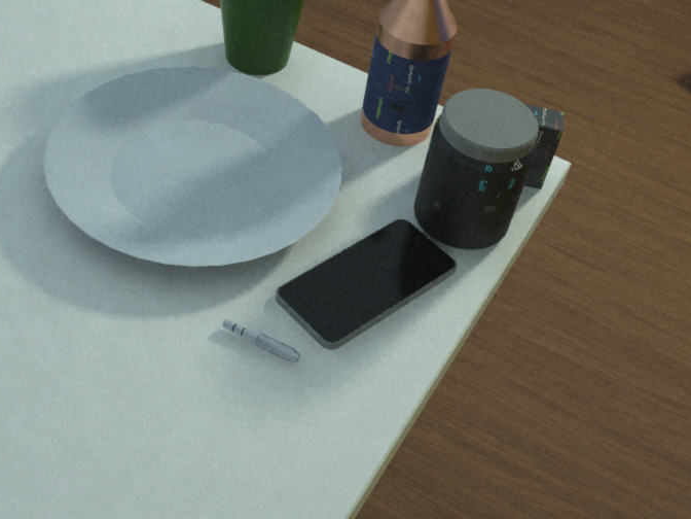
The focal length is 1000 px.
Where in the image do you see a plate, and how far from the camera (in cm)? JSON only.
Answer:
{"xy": [192, 166], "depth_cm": 87.8}

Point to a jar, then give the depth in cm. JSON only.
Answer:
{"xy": [475, 168], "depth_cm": 78.6}

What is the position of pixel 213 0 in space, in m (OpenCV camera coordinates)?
(-0.291, -0.569, 2.201)

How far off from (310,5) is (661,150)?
0.82 meters

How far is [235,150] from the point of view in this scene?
35.39 inches

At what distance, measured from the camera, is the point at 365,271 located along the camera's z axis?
0.81 metres

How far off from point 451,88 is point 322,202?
1.31 m

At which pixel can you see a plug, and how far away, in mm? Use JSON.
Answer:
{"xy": [264, 342], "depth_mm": 751}

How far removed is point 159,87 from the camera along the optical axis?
3.032 feet

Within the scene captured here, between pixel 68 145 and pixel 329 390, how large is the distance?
0.32 metres

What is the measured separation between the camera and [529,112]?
811 millimetres

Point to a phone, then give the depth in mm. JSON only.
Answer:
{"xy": [365, 283], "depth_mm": 806}

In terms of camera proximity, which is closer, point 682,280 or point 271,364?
point 271,364

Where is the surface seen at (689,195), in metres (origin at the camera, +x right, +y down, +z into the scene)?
(0.664, -0.124, 1.962)

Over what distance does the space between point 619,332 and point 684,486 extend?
0.955 ft

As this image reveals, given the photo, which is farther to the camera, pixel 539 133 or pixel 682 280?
pixel 682 280

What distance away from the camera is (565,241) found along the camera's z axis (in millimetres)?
1828

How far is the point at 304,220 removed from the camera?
827mm

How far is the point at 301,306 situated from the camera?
78.1 cm

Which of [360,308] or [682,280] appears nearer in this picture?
[360,308]

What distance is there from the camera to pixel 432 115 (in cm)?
93.2
